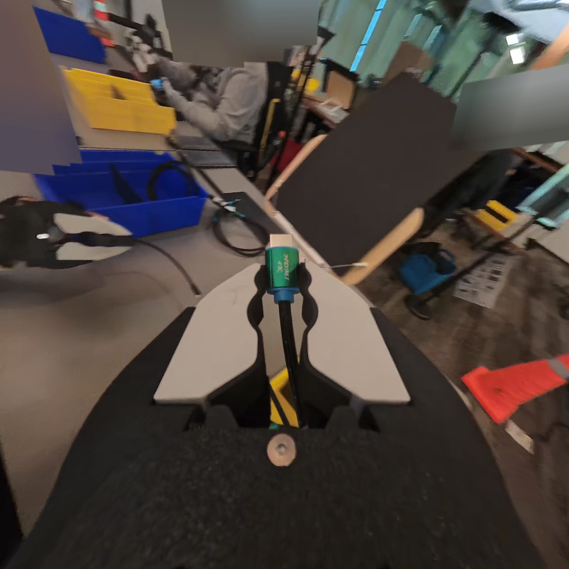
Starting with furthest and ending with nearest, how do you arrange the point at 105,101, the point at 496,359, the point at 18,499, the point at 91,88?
the point at 496,359, the point at 91,88, the point at 105,101, the point at 18,499

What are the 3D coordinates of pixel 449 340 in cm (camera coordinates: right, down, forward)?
(129.2, 43.8, 187.3)

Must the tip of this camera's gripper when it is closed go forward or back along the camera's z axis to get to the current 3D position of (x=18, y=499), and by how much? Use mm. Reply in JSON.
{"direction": "forward", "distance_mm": 129}

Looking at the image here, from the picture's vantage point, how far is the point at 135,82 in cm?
94.1

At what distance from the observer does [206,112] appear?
3.716 feet

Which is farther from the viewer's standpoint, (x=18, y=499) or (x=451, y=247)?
(x=451, y=247)

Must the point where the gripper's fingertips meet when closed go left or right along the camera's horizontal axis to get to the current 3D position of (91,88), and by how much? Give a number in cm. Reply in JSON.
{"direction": "left", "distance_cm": 71.4}

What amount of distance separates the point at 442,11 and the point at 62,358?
23.483 ft

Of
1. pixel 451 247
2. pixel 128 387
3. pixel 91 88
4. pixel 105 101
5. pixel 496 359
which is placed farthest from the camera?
pixel 451 247

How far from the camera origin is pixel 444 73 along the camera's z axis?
4438 millimetres

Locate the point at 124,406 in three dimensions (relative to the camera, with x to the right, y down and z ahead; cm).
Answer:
(-4.0, 3.1, 6.0)

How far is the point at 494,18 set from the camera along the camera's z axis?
250.5 centimetres

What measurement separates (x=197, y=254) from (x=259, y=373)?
0.585 metres

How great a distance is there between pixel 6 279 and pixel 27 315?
0.086 metres

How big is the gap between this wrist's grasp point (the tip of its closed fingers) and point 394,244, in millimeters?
427

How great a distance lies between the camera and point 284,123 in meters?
1.497

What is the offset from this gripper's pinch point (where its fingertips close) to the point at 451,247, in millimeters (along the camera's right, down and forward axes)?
(2189, -482, 2991)

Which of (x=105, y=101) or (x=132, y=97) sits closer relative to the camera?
(x=105, y=101)

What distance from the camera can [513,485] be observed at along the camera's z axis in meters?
1.261

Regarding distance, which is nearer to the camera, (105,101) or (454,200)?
(105,101)

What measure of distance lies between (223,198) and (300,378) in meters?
0.822

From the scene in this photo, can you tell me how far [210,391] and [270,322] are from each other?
495 mm

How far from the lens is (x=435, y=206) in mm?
1600

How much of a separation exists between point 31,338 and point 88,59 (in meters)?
1.538

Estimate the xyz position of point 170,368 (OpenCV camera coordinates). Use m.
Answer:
(-0.033, 0.025, 0.070)

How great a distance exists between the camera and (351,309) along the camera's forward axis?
0.306 feet

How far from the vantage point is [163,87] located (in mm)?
983
